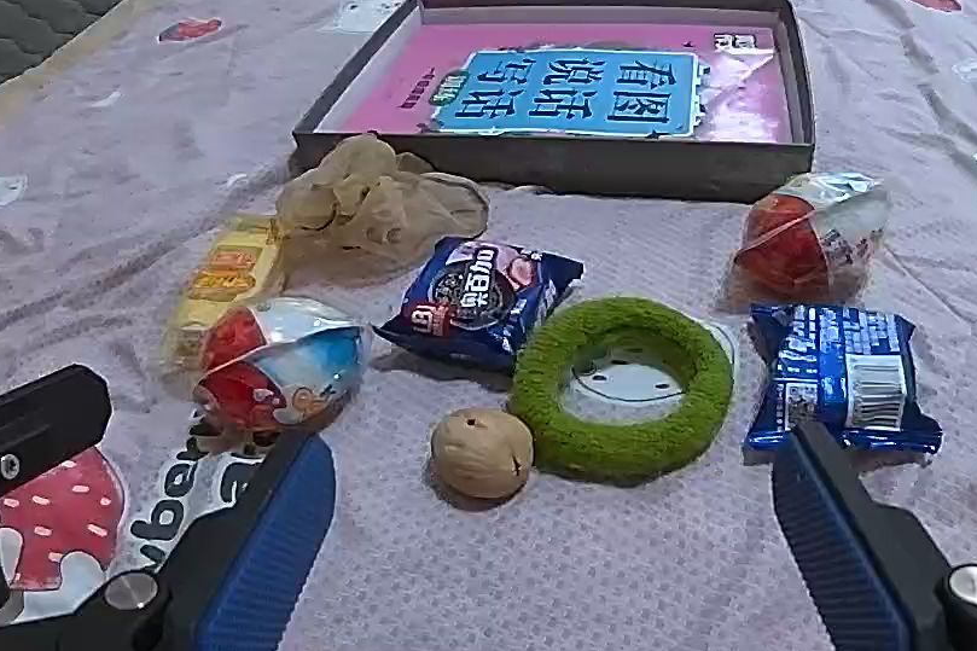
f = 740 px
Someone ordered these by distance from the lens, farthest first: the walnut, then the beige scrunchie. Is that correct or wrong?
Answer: Wrong.
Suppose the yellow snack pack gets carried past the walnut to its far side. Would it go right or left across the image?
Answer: Right.
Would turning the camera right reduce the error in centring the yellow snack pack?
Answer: No.
